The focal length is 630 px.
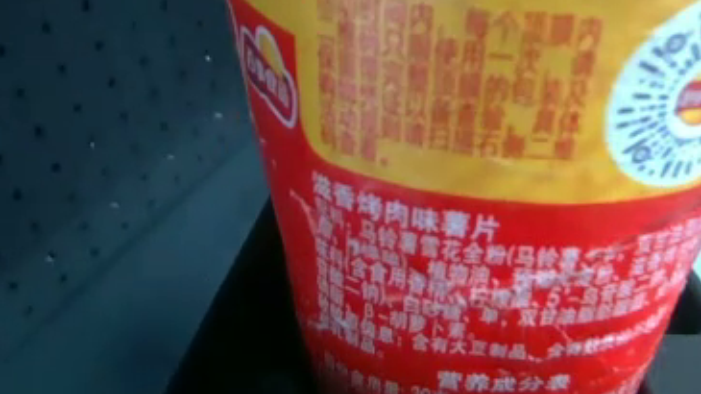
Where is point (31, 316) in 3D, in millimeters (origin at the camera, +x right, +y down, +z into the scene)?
(-176, 65, 361)

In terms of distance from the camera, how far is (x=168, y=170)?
1.370ft

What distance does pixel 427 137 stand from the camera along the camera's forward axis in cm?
4.8

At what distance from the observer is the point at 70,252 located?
0.371 metres

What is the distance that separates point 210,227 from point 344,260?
374mm

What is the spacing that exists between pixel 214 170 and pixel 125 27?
0.137m

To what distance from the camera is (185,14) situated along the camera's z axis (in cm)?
37.6

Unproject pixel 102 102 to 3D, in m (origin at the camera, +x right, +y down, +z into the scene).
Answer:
(-0.135, -0.052, 0.351)

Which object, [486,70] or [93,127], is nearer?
[486,70]

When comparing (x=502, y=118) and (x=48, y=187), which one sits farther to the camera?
(x=48, y=187)

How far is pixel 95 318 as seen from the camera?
374 millimetres

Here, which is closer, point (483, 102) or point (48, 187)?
point (483, 102)

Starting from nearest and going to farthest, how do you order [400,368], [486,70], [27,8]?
[486,70] < [400,368] < [27,8]

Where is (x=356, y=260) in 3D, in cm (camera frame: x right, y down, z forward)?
(0.1, 0.6, 5.9)

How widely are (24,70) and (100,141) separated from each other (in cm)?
6.5

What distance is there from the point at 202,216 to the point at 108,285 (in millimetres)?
73

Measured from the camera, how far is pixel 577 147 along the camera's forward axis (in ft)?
0.151

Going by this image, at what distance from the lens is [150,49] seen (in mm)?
365

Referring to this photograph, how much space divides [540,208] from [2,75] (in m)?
0.306

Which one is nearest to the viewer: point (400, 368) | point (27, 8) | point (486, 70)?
point (486, 70)

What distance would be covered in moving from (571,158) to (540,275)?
12 mm

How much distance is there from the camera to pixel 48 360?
0.355 metres

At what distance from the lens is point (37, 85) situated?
0.313m
